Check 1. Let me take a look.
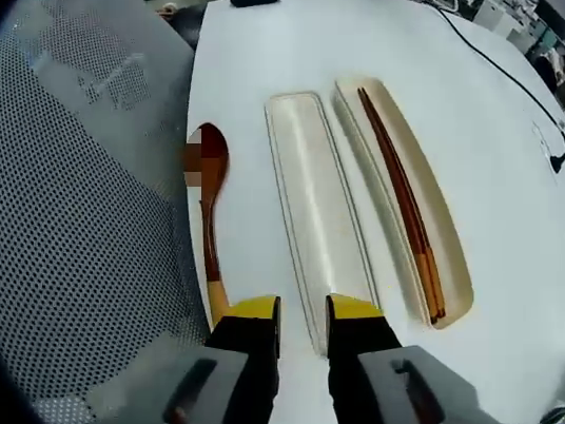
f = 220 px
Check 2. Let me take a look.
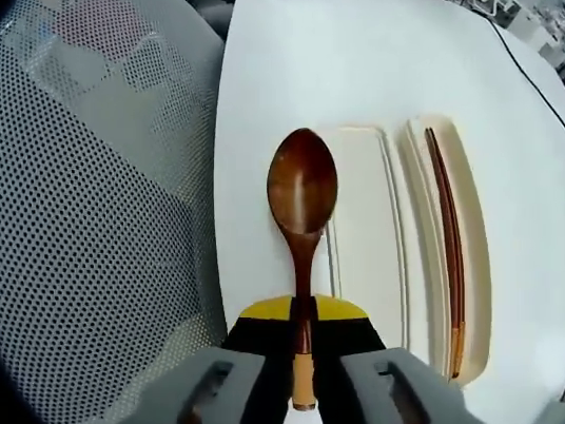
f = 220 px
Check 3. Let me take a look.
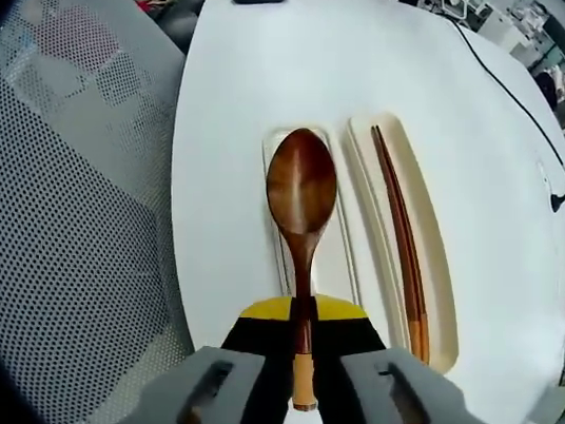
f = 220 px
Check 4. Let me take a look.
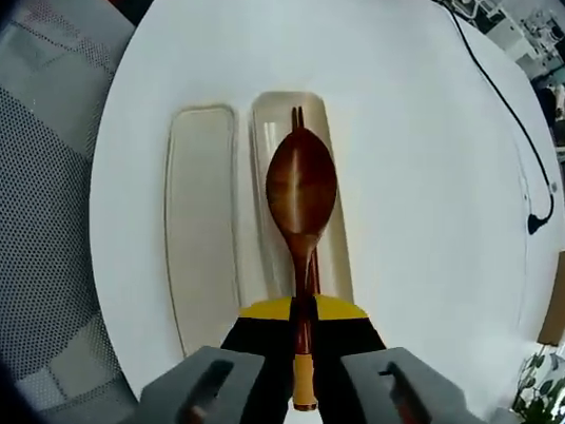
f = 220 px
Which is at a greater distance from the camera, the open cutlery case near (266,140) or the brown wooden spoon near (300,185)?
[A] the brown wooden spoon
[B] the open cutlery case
[B] the open cutlery case
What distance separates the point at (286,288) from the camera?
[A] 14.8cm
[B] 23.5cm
[A] 14.8cm
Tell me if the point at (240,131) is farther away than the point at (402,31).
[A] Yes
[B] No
[B] No
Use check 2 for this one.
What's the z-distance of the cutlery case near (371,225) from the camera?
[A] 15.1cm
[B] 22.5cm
[A] 15.1cm
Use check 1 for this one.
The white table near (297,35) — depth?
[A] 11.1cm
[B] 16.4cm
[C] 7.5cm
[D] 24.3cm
[D] 24.3cm
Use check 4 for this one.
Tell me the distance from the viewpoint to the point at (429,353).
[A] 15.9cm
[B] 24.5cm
[A] 15.9cm
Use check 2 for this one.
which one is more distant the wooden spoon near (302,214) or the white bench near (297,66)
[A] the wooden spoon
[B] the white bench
[B] the white bench
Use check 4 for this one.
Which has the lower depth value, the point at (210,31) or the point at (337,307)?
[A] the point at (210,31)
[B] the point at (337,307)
[B] the point at (337,307)
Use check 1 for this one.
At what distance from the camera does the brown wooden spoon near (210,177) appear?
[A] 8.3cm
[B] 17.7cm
[B] 17.7cm
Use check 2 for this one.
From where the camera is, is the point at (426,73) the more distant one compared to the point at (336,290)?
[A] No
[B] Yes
[B] Yes
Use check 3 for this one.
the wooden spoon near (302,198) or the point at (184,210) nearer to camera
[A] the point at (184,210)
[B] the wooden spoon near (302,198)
[B] the wooden spoon near (302,198)
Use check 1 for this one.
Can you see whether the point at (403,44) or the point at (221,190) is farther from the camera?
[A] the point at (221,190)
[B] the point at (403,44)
[B] the point at (403,44)
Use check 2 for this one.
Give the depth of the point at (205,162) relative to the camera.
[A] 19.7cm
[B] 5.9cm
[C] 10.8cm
[A] 19.7cm
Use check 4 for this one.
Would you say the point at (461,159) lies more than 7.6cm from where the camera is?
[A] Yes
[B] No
[A] Yes
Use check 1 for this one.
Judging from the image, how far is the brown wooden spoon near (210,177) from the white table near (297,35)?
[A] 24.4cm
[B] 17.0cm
[A] 24.4cm
